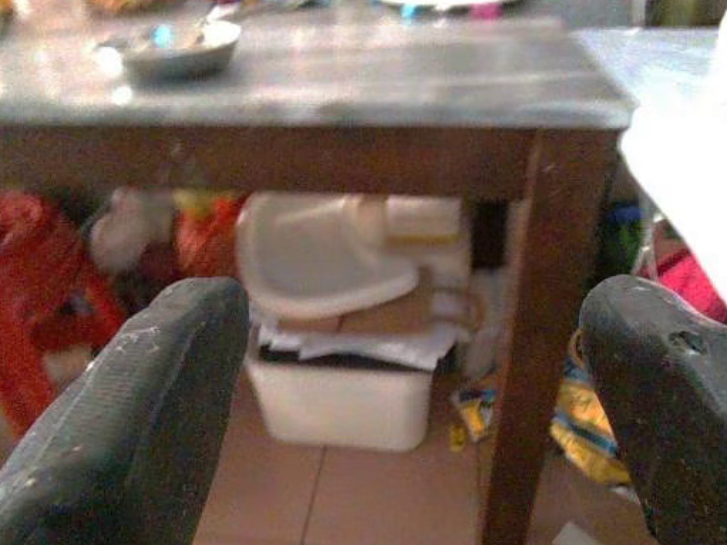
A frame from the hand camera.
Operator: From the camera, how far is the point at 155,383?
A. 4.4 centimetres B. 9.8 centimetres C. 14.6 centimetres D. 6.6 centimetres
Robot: D. 6.6 centimetres
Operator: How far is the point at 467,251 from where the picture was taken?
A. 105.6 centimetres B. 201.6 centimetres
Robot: A. 105.6 centimetres
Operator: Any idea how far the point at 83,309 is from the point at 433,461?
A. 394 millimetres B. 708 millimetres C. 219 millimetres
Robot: B. 708 millimetres
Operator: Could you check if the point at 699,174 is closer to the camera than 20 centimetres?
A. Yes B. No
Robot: B. No
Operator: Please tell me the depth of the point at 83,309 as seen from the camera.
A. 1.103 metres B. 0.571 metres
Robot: A. 1.103 metres
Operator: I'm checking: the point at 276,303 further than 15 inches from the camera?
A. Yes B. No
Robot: A. Yes
